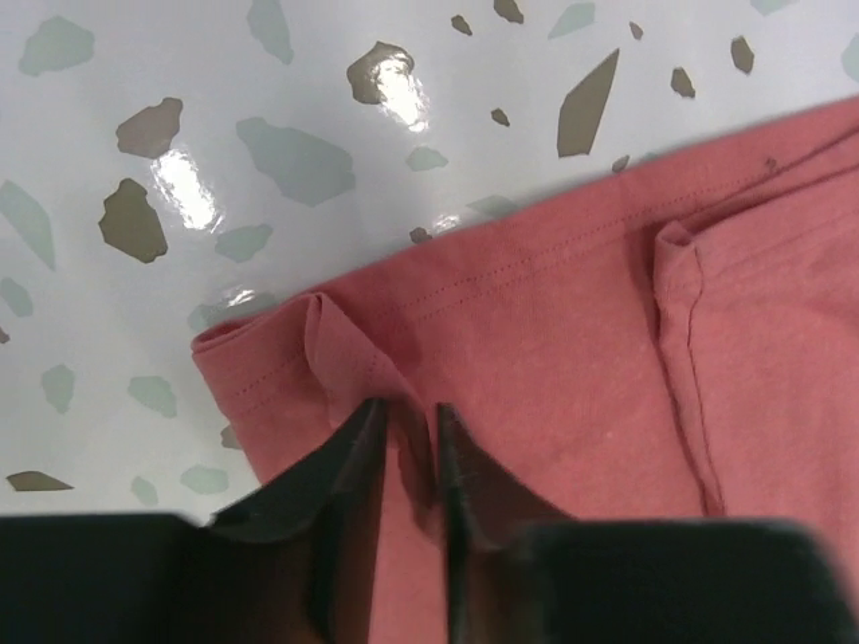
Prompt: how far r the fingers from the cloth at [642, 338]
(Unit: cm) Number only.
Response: 8.7

